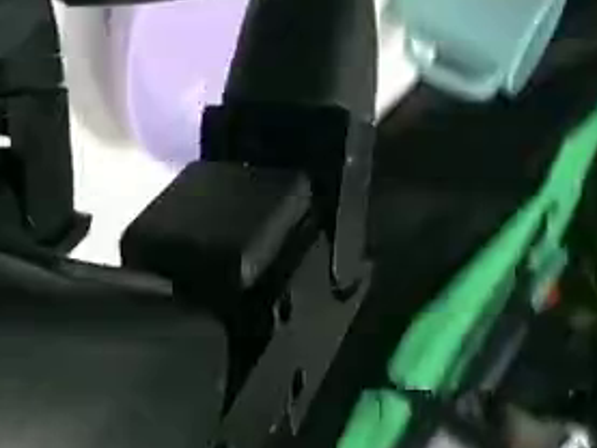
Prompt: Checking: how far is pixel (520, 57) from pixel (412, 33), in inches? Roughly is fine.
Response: 3

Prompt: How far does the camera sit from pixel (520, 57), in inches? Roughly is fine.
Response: 21

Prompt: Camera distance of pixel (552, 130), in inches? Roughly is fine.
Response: 43

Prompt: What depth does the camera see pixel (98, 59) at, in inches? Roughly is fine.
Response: 12

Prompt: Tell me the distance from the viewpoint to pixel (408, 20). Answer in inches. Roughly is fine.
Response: 22

